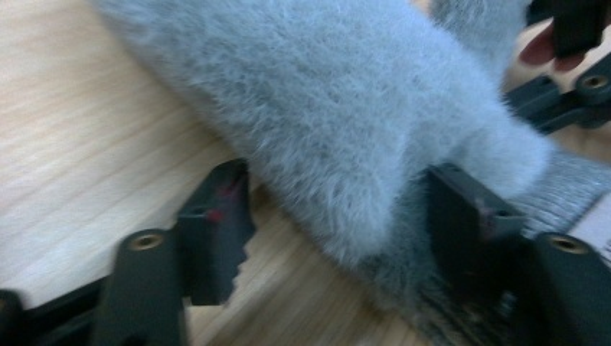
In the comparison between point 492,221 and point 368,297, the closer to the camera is point 492,221.
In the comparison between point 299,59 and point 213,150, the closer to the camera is point 299,59.
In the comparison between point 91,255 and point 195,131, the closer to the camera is point 91,255.
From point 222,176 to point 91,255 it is 4.8 cm.
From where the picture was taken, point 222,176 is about 8.4 cm away.
